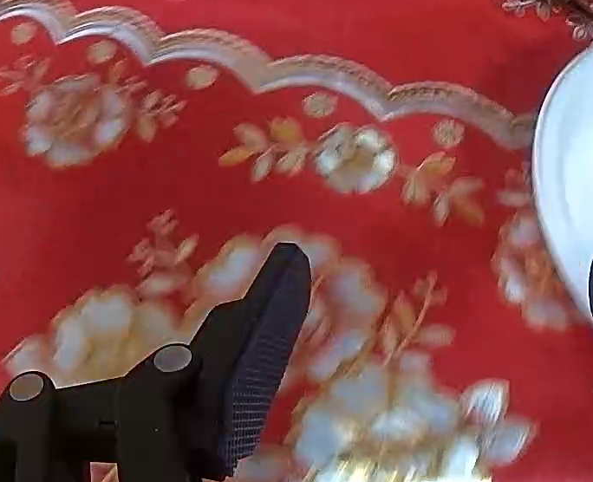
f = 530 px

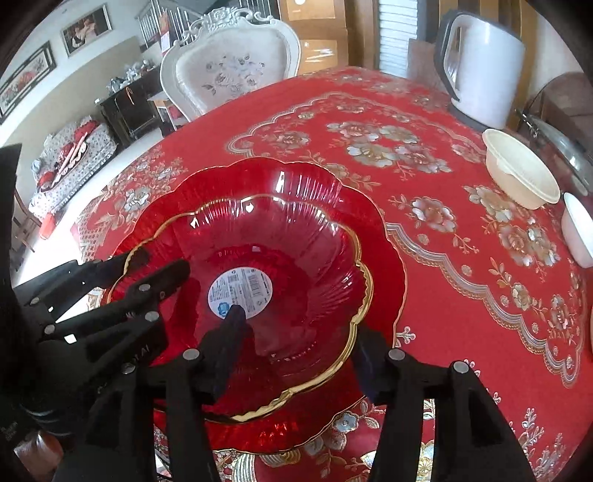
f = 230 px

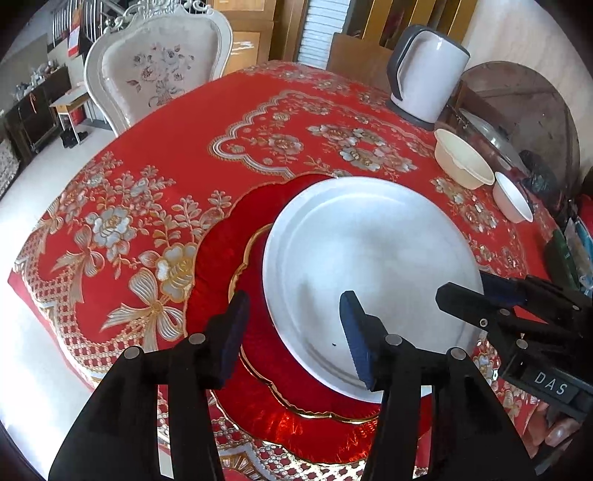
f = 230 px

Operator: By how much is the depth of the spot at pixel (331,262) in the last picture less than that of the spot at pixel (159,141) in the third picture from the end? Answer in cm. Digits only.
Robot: 4.9
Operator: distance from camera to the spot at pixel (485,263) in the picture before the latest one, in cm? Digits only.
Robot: 15.2
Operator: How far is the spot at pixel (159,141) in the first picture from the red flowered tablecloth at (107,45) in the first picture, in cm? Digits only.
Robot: 5.7
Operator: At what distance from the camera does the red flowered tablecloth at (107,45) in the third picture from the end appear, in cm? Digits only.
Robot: 21.6
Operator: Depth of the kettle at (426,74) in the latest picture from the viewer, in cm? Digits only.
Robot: 32.5
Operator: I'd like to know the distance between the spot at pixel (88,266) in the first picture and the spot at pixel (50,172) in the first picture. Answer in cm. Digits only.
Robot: 4.2
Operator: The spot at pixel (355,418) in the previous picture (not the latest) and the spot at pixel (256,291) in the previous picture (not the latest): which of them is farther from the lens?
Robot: spot at pixel (256,291) in the previous picture (not the latest)
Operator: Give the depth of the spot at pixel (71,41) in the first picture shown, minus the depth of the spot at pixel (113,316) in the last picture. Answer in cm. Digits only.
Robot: 8.8
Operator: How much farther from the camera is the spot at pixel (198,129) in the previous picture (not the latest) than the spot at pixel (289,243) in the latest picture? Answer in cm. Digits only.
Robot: 20.4
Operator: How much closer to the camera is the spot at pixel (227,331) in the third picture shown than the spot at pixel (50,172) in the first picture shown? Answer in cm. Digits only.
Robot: 11.7
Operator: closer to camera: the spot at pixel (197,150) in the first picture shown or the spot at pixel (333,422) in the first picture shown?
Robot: spot at pixel (333,422) in the first picture shown
